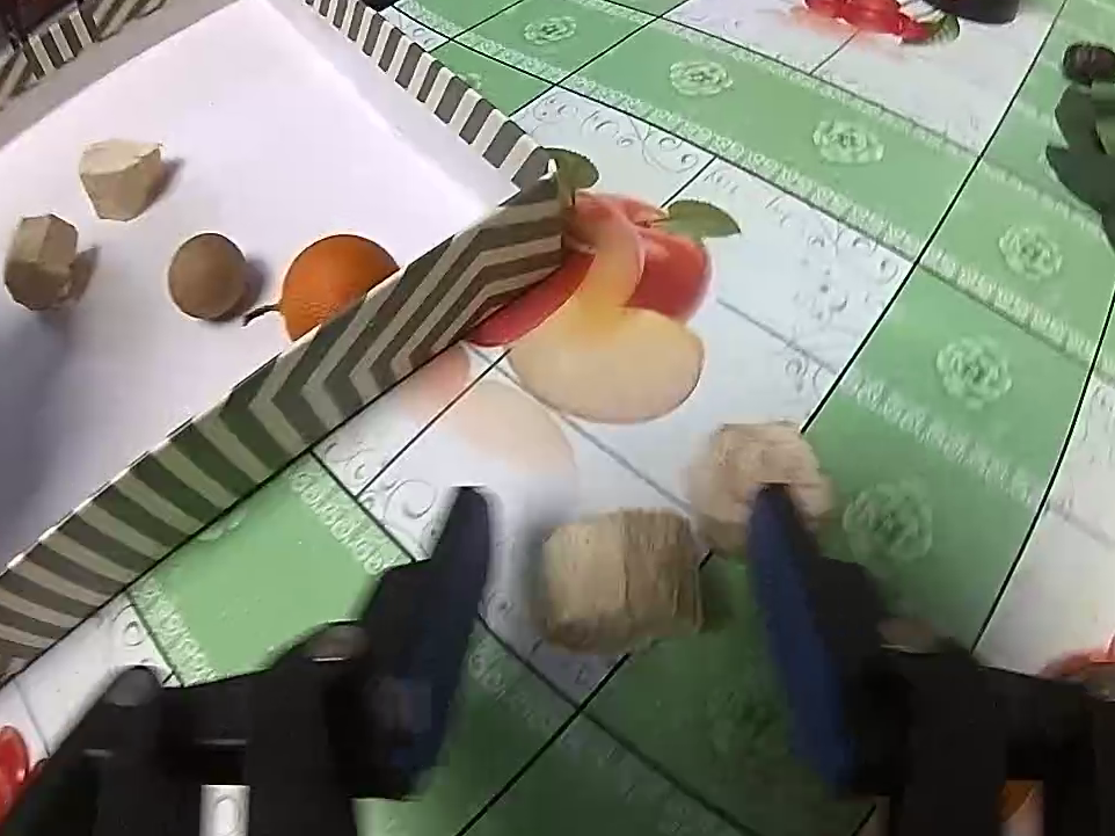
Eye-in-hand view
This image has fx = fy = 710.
Which way should the wrist camera pan, left or right, to push the tan fruit at column 208, row 274 out of the image soonest?
A. left B. right
B

If a divider is placed between the tan fruit at column 208, row 274 and the beige chunk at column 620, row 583, on which side of it in the image does the beige chunk end up, right or left?
A. right B. left
A

